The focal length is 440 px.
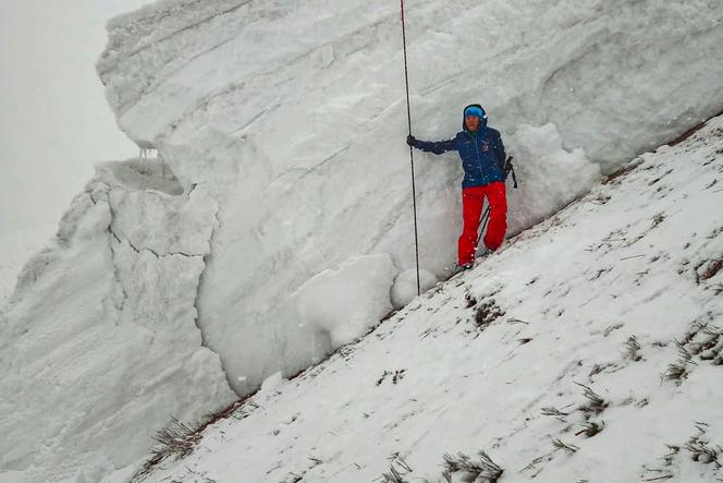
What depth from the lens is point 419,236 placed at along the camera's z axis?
6.55 meters

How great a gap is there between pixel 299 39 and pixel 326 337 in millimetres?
4407

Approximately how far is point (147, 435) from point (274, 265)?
2.95 metres

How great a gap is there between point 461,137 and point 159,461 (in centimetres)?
586

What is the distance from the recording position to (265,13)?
21.6ft

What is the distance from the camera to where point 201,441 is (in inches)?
206

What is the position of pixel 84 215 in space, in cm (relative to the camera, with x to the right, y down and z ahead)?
(-414, -39, 655)

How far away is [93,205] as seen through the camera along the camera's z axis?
655cm

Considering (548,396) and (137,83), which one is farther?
(137,83)

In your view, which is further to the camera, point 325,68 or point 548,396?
point 325,68

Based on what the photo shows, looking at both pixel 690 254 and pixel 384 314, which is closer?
pixel 690 254

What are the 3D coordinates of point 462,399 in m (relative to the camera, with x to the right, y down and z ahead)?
(0.66, 1.04, 2.89)

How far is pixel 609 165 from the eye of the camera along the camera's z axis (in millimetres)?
6590

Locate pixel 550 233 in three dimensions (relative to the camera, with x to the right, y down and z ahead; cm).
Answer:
(221, -9, 513)

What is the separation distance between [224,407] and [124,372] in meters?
1.48

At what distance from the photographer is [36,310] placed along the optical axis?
6.27m

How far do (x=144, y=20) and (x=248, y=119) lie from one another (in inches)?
86.7

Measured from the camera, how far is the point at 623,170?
6383 mm

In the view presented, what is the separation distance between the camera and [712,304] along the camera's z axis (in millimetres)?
2248

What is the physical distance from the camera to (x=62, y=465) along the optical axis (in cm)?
586

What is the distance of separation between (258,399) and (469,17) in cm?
620
